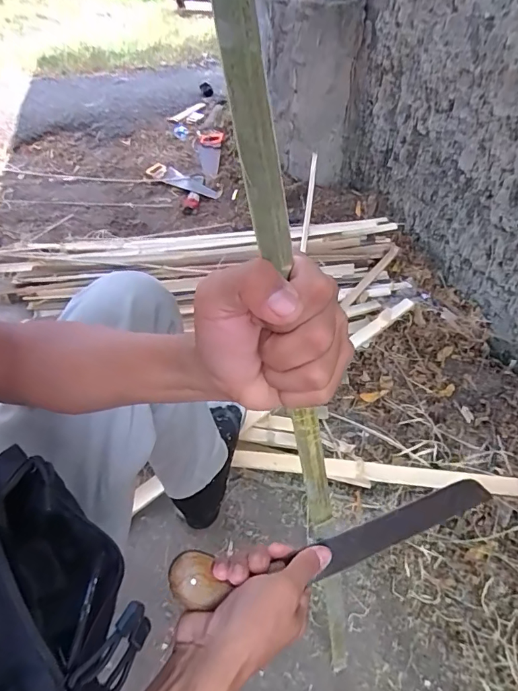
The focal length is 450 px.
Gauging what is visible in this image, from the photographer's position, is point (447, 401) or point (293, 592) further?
point (447, 401)

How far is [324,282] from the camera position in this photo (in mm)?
217

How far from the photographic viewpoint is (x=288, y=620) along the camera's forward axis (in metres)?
0.323

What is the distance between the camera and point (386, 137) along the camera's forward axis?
137.3 cm

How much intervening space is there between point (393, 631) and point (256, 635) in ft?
1.607

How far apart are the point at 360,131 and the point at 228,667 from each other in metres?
1.547

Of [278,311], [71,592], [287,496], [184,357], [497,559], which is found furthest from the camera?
[287,496]

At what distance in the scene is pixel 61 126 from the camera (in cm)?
225.0

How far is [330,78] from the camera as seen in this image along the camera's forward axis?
1475 millimetres

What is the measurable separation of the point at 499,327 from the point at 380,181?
63.3 cm

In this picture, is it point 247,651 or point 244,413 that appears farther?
point 244,413

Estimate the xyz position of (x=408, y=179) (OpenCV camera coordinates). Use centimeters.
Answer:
(44.1, -48.9, 132.1)

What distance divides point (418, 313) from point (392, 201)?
49.9cm

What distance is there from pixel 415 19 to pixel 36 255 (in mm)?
1278

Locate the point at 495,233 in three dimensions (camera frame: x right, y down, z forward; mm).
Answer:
(544, -257, 1029)

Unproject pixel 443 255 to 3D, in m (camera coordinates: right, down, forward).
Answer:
(0.503, -0.245, 1.226)

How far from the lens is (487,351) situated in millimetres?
1079

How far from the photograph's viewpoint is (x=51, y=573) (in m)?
0.336

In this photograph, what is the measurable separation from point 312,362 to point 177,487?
51.9 cm

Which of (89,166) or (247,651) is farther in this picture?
(89,166)

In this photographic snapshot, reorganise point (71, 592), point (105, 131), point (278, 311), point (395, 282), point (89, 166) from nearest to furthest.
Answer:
point (278, 311) → point (71, 592) → point (395, 282) → point (89, 166) → point (105, 131)

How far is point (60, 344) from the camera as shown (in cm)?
37.8

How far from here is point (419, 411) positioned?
0.924 meters
